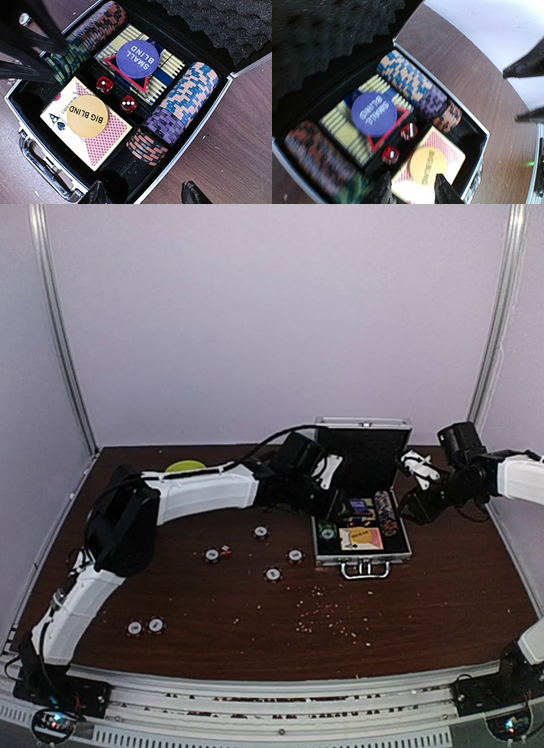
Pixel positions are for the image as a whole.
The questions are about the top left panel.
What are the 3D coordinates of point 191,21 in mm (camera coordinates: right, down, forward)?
(64, -93, 183)

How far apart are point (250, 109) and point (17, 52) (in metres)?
0.275

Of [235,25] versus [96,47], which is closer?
[235,25]

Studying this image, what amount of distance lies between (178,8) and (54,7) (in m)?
0.212

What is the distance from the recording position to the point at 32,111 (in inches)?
7.59

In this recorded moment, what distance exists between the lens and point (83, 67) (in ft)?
0.697

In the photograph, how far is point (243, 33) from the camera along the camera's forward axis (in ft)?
0.448

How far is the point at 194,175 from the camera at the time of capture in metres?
0.200

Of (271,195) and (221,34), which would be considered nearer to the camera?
(221,34)

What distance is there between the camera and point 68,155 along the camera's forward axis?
0.581 feet

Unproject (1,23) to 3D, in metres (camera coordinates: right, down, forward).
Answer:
(-0.085, -0.048, 0.081)

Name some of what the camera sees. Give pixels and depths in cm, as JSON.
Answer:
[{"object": "BIG BLIND button", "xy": [86, 116], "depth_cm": 18.5}]

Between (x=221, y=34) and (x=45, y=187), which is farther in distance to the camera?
(x=45, y=187)

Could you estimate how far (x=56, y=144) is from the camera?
0.178m

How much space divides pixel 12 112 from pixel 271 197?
40.8cm

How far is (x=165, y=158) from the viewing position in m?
0.176

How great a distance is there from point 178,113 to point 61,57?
0.142 metres

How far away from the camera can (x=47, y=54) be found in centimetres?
19.1
